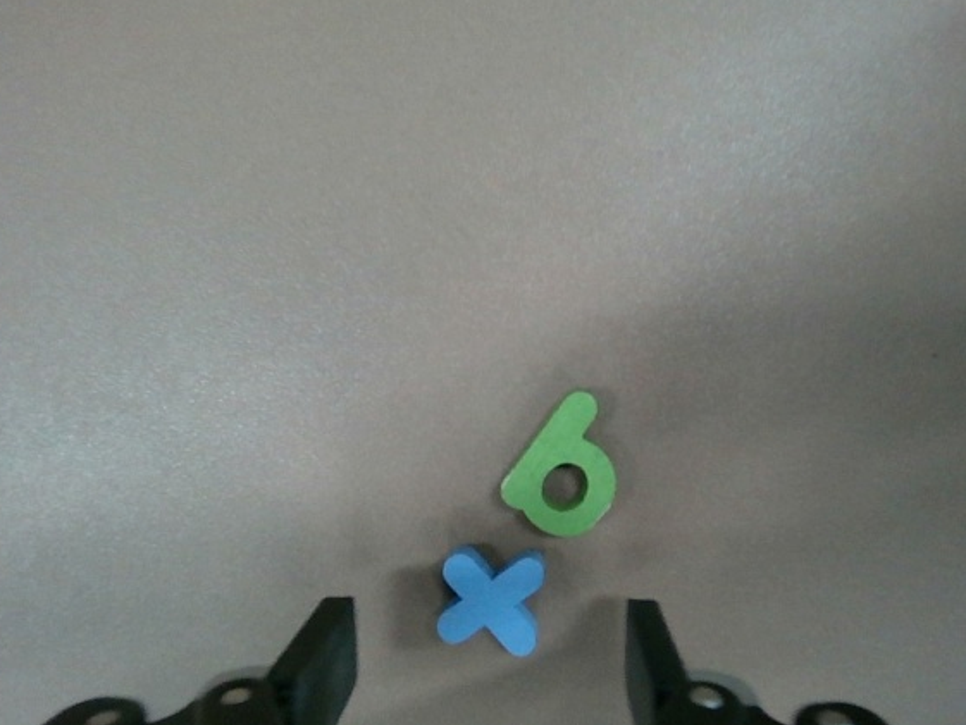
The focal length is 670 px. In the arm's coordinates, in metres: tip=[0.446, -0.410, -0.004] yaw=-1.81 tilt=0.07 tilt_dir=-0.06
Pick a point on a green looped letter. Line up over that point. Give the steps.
Green looped letter: at (562, 445)
Spot straight below the gripper: (489, 648)
Offset right in the picture ≈ 0.019 m
Offset up in the picture ≈ 0.051 m
Picture right, in the arm's axes = (cos(yaw), sin(yaw)) = (cos(-1.81), sin(-1.81)) = (-0.237, -0.972)
Picture up, in the arm's axes = (-sin(yaw), cos(yaw)) = (0.972, -0.237)
Move = offset right × picture right + offset up × picture up = 0.019 × (-0.237, -0.972) + 0.051 × (0.972, -0.237) = (0.045, -0.031) m
New position = tip + move = (0.446, -0.410) + (0.045, -0.031) = (0.491, -0.441) m
Length of the move = √(0.045² + (-0.031)²) = 0.055 m
Lined up already (within 0.02 m)? 0.055 ≥ 0.02, so no
